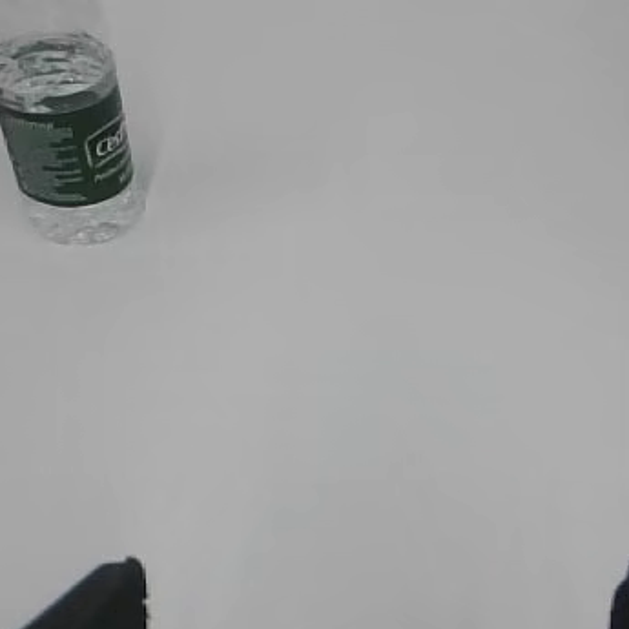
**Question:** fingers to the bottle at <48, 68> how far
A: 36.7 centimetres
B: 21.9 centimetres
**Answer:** A

